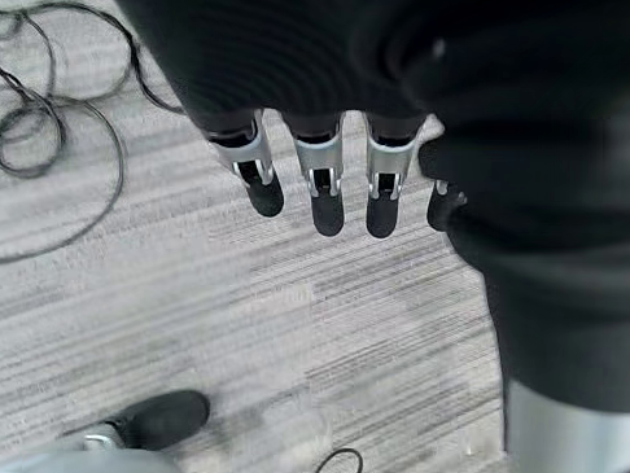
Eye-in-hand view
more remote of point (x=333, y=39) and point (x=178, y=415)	Point (x=178, y=415).
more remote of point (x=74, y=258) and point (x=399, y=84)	Point (x=74, y=258).
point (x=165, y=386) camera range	546 millimetres.
